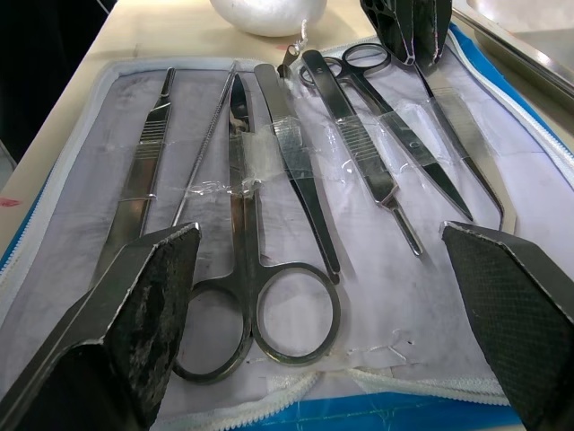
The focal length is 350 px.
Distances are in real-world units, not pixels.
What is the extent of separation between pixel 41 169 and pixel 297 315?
107 mm

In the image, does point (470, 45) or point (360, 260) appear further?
point (470, 45)

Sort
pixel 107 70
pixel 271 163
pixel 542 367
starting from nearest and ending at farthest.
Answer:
pixel 542 367 → pixel 271 163 → pixel 107 70

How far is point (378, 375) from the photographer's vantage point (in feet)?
0.261

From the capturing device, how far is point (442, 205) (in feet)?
0.366

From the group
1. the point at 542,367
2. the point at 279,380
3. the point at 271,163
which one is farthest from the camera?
the point at 271,163

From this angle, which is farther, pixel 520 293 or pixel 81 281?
pixel 81 281

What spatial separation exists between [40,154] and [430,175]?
0.468 feet

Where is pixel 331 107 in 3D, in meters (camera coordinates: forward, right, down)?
(0.144, 0.018, -0.043)

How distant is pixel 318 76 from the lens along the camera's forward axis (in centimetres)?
15.7

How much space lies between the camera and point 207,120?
14.4 cm

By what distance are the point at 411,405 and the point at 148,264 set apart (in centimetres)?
6.4

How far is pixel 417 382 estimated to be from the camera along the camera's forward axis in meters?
0.079

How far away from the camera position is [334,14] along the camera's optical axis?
0.234 metres

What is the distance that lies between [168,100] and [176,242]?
92mm

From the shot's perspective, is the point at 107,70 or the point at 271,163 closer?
the point at 271,163

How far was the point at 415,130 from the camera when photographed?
0.138 m

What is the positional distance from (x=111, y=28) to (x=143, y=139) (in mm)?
148

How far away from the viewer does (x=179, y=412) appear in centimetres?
7.5

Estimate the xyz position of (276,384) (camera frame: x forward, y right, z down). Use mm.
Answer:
(80, -2, 39)

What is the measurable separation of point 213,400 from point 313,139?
0.093m

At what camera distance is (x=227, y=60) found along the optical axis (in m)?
0.177

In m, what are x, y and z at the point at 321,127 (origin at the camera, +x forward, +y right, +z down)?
(0.139, 0.014, -0.033)
